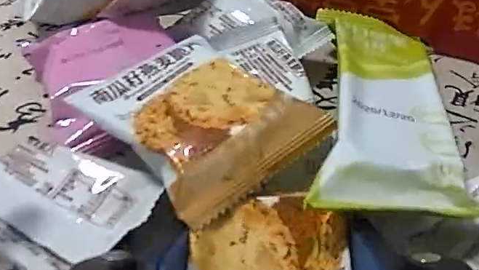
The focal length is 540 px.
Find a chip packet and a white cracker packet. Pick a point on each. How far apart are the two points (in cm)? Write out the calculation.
Chip packet: at (396, 155), depth ≈ 16.7 cm
White cracker packet: at (234, 7), depth ≈ 25.5 cm
Offset across the image ≈ 8.5 cm
Depth offset = 25.5 − 16.7 = 8.8 cm
Total distance = √(offset across the image² + depth offset²) = √(8.5² + 8.8²) = 12.2 cm
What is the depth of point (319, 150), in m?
0.163
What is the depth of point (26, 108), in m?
0.242
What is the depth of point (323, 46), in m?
0.257
